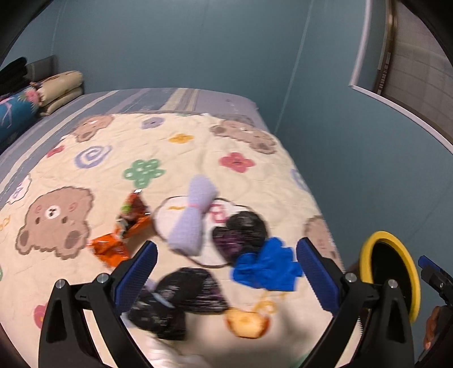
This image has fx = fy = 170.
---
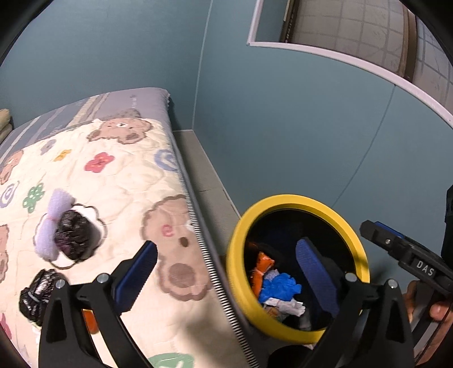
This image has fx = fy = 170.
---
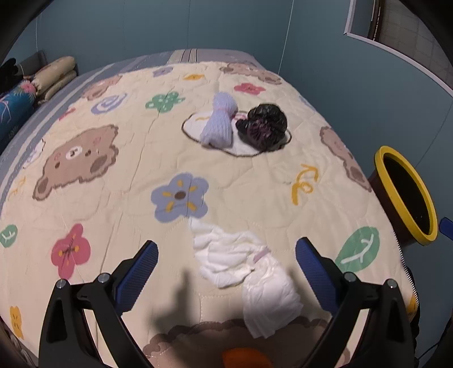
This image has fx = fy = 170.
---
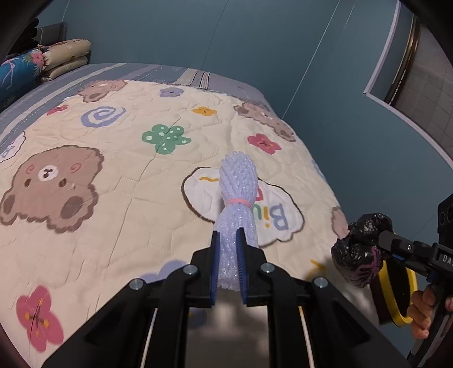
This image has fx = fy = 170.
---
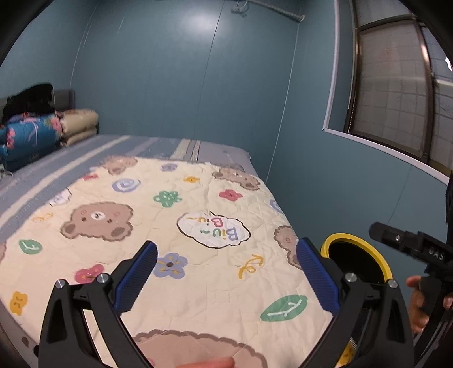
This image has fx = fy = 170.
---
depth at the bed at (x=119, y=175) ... 0.63 m.
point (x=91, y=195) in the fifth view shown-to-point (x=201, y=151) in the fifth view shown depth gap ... 0.85 m.
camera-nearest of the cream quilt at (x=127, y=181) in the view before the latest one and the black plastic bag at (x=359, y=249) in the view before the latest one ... The black plastic bag.
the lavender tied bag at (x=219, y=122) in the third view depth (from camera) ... 0.26 m.
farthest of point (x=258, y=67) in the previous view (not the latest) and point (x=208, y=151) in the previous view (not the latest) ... Point (x=258, y=67) in the previous view (not the latest).
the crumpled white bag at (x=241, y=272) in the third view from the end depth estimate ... 0.15 m.
